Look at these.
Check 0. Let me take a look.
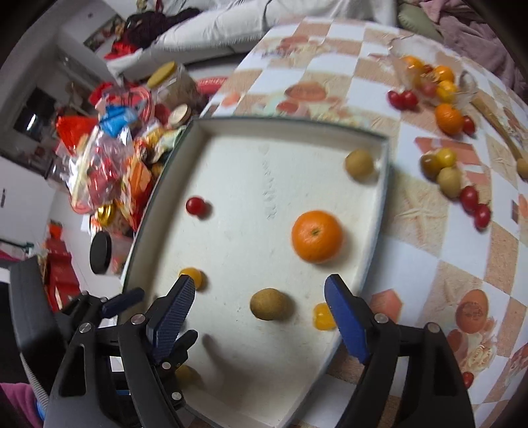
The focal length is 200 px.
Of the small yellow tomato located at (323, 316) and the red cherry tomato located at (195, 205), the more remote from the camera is the red cherry tomato.
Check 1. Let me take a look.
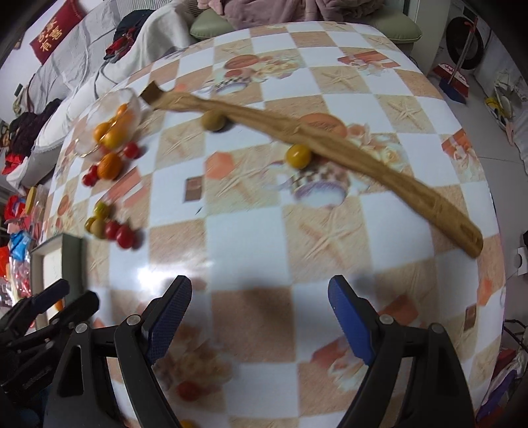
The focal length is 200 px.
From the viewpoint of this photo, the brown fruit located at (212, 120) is 18 centimeters away.
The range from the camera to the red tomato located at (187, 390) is 14 centimeters.
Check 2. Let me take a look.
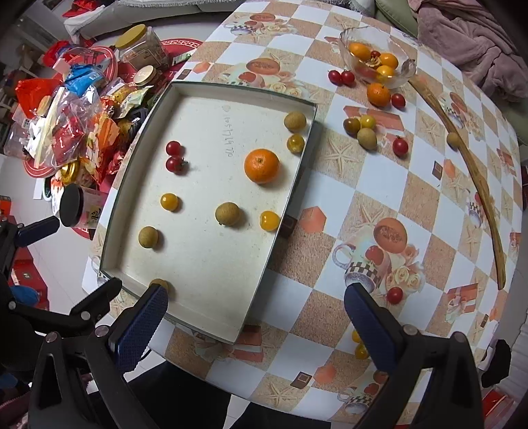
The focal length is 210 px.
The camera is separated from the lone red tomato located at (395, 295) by 20 centimeters.
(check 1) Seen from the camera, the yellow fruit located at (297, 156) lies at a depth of 15 centimeters.
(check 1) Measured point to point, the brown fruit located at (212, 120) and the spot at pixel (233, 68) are 13 centimeters apart.
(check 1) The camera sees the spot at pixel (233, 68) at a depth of 23 centimeters.
